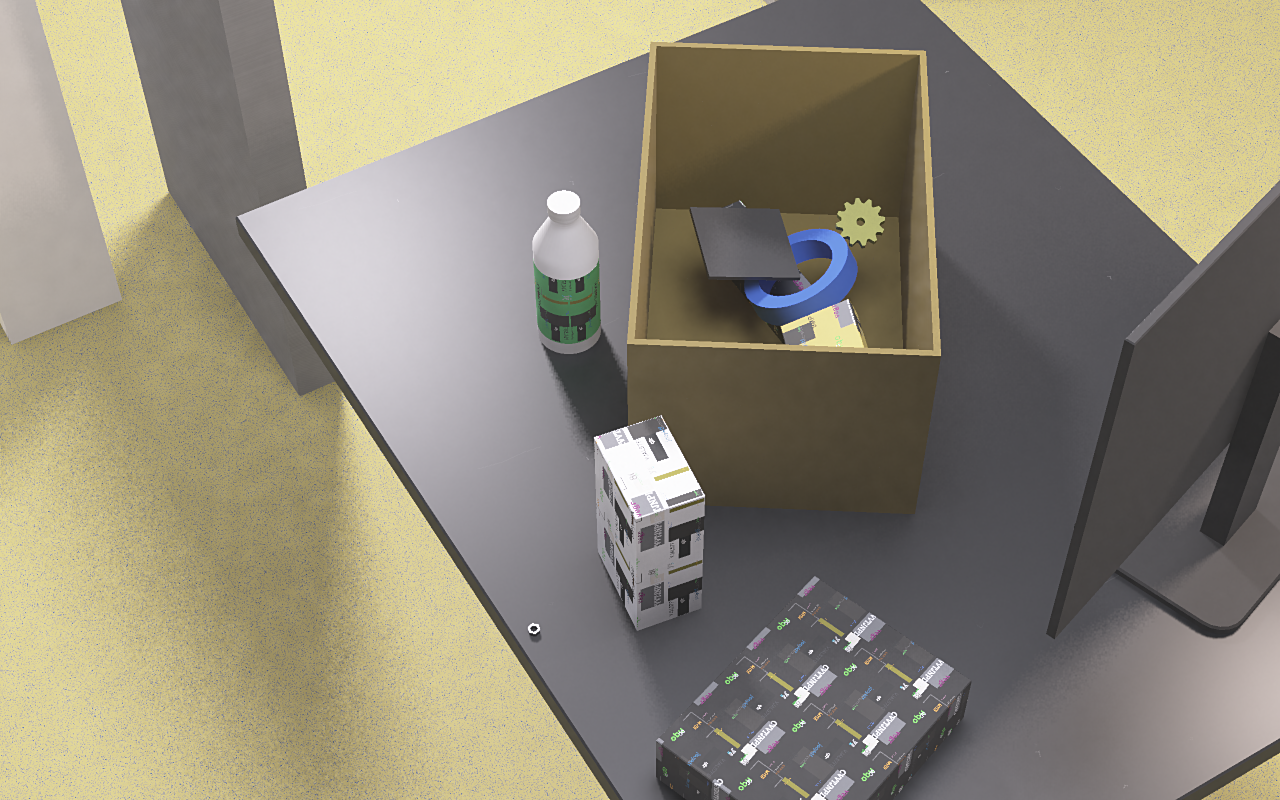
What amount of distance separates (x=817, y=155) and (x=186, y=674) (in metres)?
1.26

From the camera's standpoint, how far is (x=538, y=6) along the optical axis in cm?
370.6

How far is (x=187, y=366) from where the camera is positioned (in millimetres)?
3173

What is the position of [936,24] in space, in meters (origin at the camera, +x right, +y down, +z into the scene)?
(0.331, -0.419, 2.319)

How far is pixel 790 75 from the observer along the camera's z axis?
1985 millimetres

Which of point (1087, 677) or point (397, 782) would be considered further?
point (397, 782)

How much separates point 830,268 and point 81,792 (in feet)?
4.42

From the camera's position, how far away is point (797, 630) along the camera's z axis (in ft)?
5.70

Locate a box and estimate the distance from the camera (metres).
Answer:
(649,522), 1.693 metres

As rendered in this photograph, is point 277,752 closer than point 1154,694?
No

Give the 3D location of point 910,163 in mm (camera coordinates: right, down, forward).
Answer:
(261, -229, 2010)

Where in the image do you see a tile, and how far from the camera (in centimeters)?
(744, 244), 197.8 centimeters

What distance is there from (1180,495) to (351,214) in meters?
0.89

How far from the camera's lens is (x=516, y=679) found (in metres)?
2.82

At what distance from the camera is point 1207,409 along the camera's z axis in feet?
5.37

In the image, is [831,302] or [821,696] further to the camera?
[831,302]

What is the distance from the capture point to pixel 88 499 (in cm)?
301.2

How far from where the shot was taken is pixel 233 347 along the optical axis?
3.20 metres

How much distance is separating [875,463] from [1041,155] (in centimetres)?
51.7
